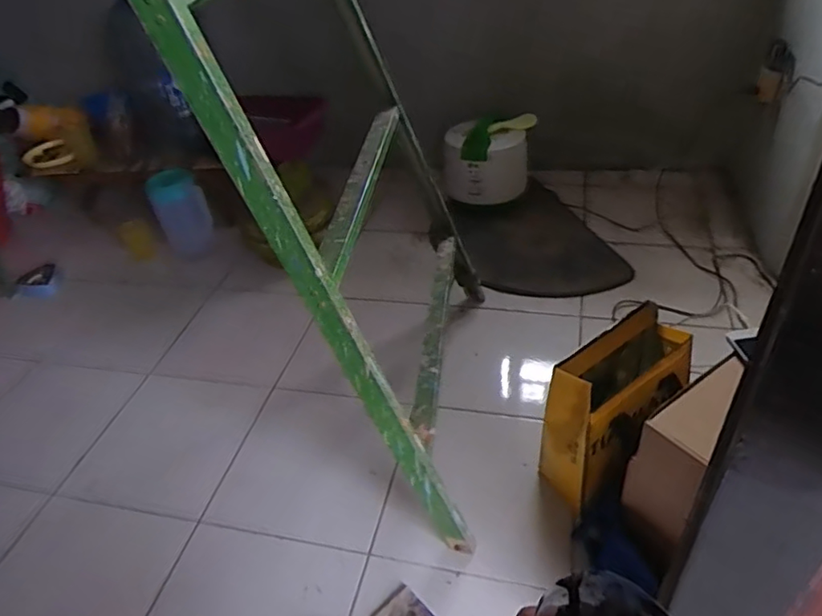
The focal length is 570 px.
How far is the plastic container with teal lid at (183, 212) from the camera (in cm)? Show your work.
Endpoints: (162, 170), (203, 254)
True size ≈ 24.3 cm
Apparent size = √((203 - 162)² + (254 - 170)²) = 93 px
Distance = focal length · true size / apparent size = 570 · 24.3 / 93 = 148.9 cm
